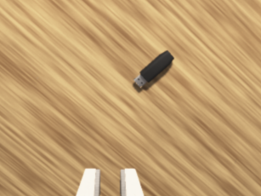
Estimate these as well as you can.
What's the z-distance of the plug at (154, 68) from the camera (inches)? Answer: Approximately 7.1 in
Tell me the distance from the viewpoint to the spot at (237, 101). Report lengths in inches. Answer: Approximately 7.7 in
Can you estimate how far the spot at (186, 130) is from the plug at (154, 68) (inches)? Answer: Approximately 2.3 in
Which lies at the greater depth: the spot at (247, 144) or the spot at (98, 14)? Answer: The spot at (247, 144)
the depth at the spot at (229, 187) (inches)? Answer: Approximately 8.4 in
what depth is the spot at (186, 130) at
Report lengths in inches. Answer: Approximately 7.9 in
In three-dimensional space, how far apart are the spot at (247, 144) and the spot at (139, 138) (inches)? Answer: Approximately 3.4 in
